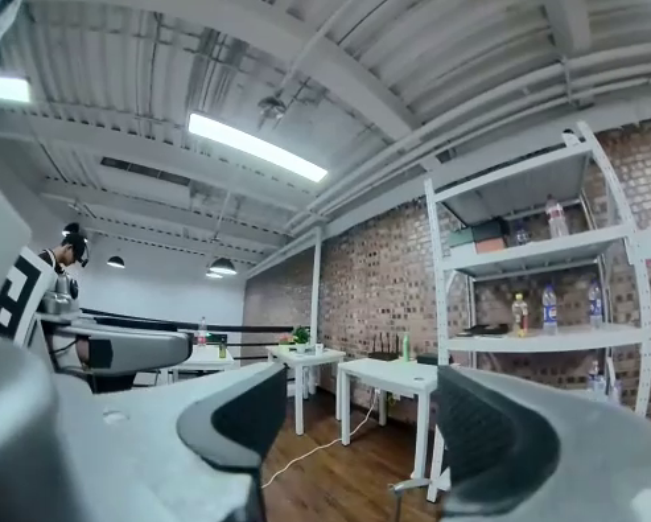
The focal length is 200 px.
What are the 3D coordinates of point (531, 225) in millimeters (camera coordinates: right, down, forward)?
(1451, -276, 967)

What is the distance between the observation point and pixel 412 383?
1.00 meters

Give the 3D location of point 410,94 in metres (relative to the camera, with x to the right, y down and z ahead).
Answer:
(0.683, -1.491, 1.372)

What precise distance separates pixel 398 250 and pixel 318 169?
1.12 m

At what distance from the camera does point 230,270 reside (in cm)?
370.2

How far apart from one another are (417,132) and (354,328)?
6.987 feet

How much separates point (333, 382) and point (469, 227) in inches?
96.95

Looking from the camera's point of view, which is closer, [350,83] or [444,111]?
[350,83]

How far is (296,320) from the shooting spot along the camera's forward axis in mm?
3532

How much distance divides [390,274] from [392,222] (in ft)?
1.93

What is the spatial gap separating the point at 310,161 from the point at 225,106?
3.589 feet

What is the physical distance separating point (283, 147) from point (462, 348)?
1800 mm

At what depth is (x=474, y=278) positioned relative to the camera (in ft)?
4.11

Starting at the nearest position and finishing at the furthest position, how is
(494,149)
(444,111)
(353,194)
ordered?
(494,149) → (444,111) → (353,194)

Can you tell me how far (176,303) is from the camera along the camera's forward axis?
5.03 metres

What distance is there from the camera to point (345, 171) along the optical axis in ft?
8.21

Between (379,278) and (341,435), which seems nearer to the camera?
(341,435)

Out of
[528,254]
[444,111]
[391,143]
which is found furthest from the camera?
[391,143]

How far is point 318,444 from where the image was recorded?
134.7 centimetres

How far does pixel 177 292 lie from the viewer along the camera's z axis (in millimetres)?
5120

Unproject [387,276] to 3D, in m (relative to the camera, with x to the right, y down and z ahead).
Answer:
(0.654, 0.169, 2.038)

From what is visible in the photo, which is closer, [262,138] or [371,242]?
[262,138]

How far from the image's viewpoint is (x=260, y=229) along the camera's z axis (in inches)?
172.86
